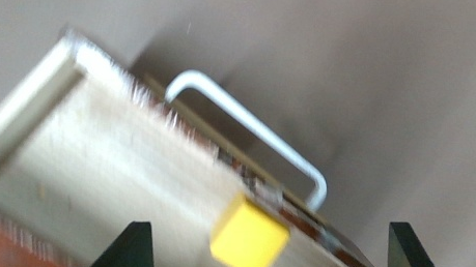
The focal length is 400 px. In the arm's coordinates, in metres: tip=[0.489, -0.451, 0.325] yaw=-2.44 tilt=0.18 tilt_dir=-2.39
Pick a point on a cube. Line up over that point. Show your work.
Cube: pixel (249, 240)
Where the gripper would land: (240, 116)
Gap right in the picture ≈ -0.003 m
Gap up in the picture ≈ -0.079 m
Picture right, in the arm's axes = (cos(yaw), sin(yaw)) = (cos(-2.44), sin(-2.44)) = (-0.764, -0.645)
Picture up, in the arm's axes = (-sin(yaw), cos(yaw)) = (0.645, -0.764)
Move = gap right × picture right + gap up × picture up = -0.003 × (-0.764, -0.645) + (-0.079) × (0.645, -0.764) = (-0.049, 0.062) m
Target = tip + move = (0.489, -0.451) + (-0.049, 0.062) = (0.440, -0.389) m
Length of the move = √((-0.049)² + 0.062²) = 0.079 m
Lined up to begin with (within 0.02 m)? 0.079 ≥ 0.02, so no
